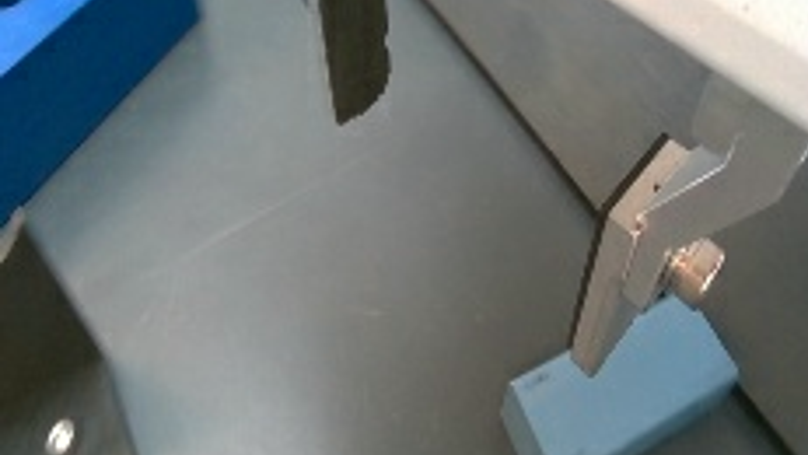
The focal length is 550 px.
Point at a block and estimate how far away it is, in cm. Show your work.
Pixel: (571, 432)
Edge pixels: (520, 453), (713, 333)
Apparent span = sqrt((713 - 520)**2 + (453 - 333)**2) = 227 px
True span ~ 10.2 cm
Depth = focal length * true span / apparent span = 550 * 10.2 / 227 = 24.7 cm
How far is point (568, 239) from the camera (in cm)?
30.9
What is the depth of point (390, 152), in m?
0.329
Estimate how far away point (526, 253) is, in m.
0.302
